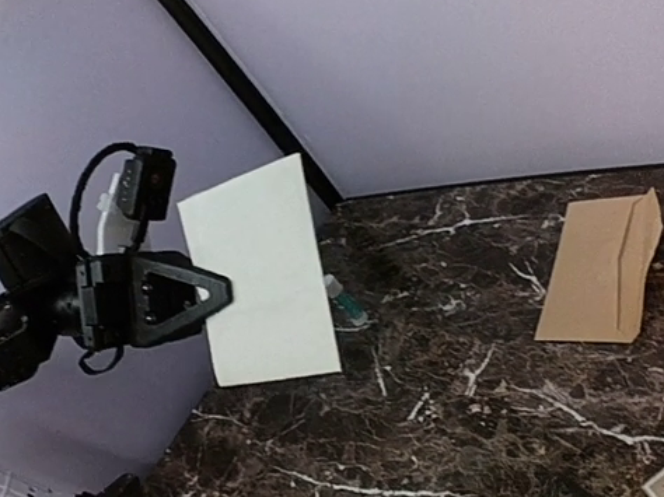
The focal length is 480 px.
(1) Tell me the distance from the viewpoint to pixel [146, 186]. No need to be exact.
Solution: About 0.32 m.
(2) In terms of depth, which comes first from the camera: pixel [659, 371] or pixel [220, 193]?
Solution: It's pixel [220, 193].
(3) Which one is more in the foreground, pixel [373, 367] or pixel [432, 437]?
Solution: That's pixel [432, 437].
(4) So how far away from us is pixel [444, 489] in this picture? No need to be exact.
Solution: 0.42 m from the camera.
